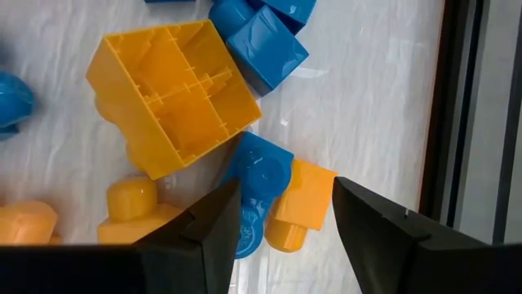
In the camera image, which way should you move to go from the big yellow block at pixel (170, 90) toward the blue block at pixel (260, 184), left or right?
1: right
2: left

1: right

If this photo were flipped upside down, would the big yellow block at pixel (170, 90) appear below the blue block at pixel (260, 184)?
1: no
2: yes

2: yes

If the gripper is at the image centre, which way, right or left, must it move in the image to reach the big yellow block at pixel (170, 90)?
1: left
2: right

1: left

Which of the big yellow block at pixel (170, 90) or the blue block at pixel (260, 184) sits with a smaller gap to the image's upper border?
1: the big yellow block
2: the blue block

1: the big yellow block

